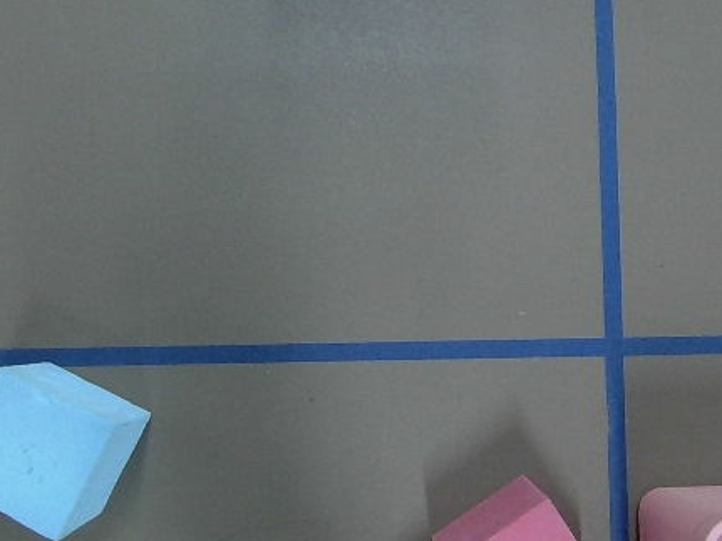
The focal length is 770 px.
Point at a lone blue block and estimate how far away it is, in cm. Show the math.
Location: (46, 448)
Opposite edges: (10, 518), (81, 378)
Size in pixels = √((81 - 10)² + (518 - 378)²) = 157 px
True size ≈ 7.5 cm
Distance from the camera = focal length × true size / size in pixels = 770 × 7.5 / 157 = 36.8 cm
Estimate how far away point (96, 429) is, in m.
0.356
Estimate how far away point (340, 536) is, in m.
0.412
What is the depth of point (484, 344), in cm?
41.8
